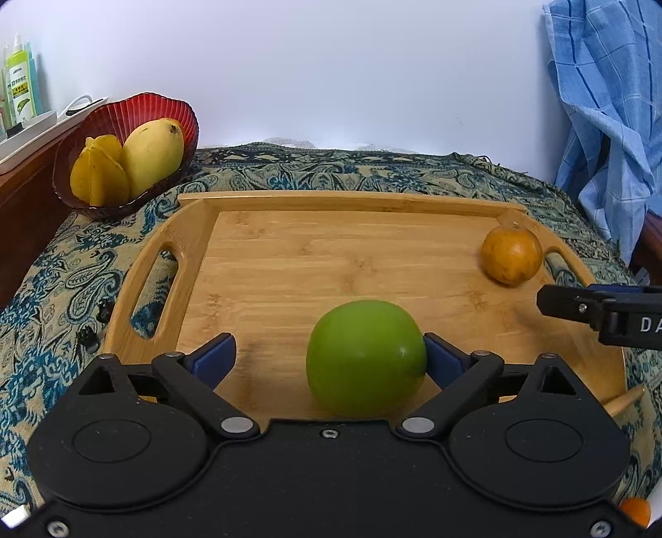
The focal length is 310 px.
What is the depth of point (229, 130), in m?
0.525
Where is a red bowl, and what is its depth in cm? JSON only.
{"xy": [113, 118], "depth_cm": 35.1}
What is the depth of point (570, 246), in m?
0.312
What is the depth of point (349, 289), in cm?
22.4
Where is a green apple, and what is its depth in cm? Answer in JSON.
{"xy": [366, 359], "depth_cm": 12.3}
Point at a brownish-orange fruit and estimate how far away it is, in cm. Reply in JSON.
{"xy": [511, 251], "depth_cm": 21.2}
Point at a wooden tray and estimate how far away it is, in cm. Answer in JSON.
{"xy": [265, 260], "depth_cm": 24.1}
